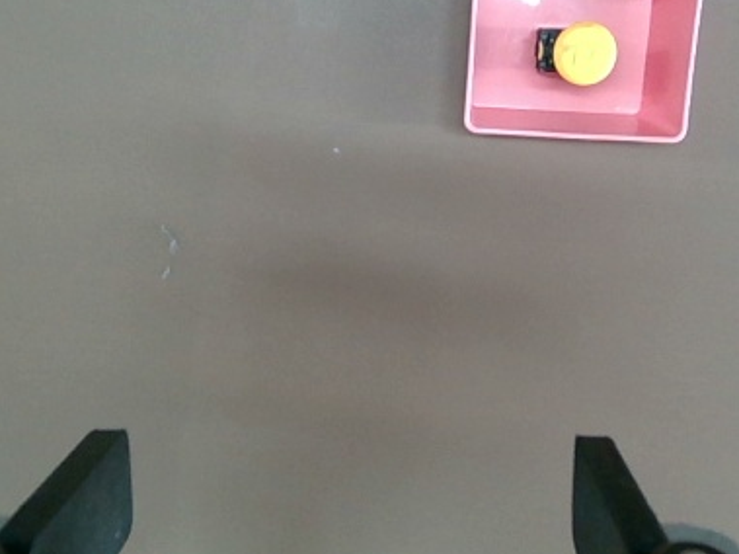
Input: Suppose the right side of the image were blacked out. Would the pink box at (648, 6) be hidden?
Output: yes
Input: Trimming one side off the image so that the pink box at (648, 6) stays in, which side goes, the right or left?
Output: left
